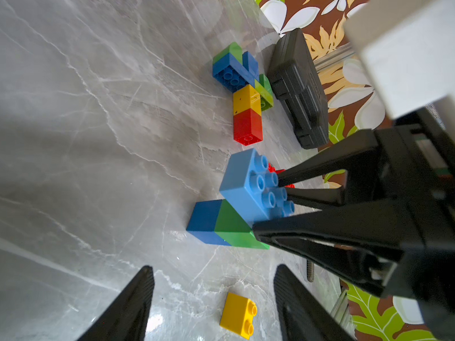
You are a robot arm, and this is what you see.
(1) Adding atmospheric haze in post, where far objects fade toward gray, which of the small yellow studded brick @ <241, 308> or the long light-blue studded plastic brick @ <250, 189> would fade more toward gray?
Solution: the small yellow studded brick
(2) A helper must lay a rope straight from the camera to one object. Which requires the shortest rope, the small yellow studded brick @ <241, 308> or the long light-blue studded plastic brick @ <250, 189>?
Solution: the long light-blue studded plastic brick
